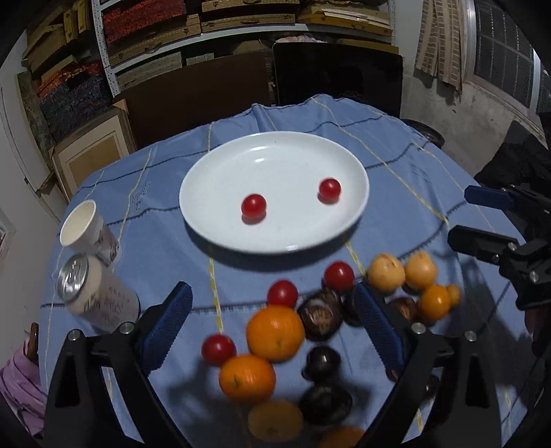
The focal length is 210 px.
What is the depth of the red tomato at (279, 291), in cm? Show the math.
Actual size: about 2.7 cm
Edge pixels: (268, 290), (298, 295)
Size in the image = sqrt((298 - 268)^2 + (295 - 290)^2) = 30 px
Depth = focal length * actual size / size in the image = 210 * 2.7 / 30 = 18.9 cm
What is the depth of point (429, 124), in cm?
111.9
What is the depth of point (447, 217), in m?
0.22
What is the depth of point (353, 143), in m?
0.38
